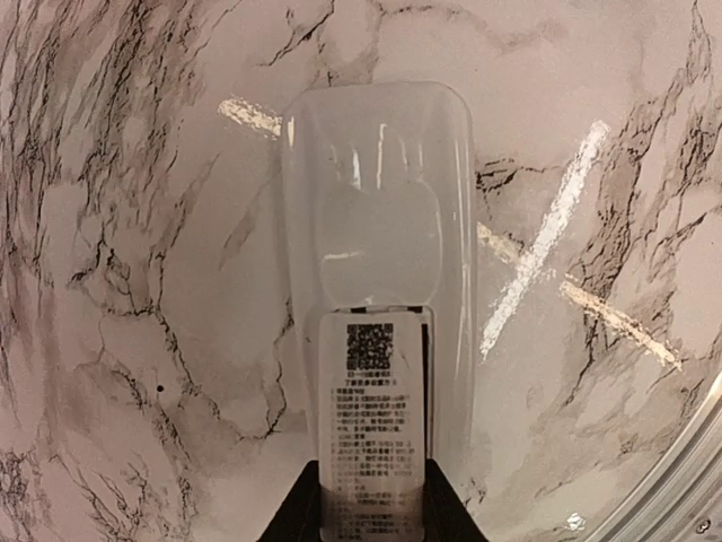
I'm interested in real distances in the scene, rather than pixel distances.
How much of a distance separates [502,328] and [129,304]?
0.423ft

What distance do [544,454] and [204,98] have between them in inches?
6.61

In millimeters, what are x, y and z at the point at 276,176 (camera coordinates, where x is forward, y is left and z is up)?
(106, 27, 30)

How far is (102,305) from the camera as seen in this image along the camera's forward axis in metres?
0.122

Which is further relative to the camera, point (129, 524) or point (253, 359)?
point (129, 524)

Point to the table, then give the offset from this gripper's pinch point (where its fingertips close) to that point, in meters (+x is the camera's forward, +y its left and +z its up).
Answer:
[135, 282], offset (0.025, 0.083, 0.052)

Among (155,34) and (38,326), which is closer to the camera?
(155,34)

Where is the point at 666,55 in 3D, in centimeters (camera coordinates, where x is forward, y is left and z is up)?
(8.5, -10.0, 7.5)

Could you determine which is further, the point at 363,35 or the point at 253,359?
the point at 253,359

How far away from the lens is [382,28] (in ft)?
0.308

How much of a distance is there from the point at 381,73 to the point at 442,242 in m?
0.052

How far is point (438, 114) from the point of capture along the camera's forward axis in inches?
3.18

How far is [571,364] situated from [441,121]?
0.284ft

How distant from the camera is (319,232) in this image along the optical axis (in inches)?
3.76

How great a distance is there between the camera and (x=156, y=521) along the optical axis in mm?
149

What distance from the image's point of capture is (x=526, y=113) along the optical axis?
9.6 centimetres

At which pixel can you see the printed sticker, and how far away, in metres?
[375,429], 0.081 metres

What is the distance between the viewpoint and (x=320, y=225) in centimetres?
9.5

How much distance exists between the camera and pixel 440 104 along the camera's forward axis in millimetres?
80
